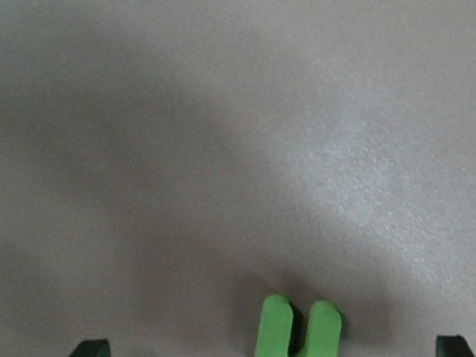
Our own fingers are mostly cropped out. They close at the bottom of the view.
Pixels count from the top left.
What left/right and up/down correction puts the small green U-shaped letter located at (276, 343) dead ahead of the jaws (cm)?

right: 0.1 centimetres / up: 0.4 centimetres

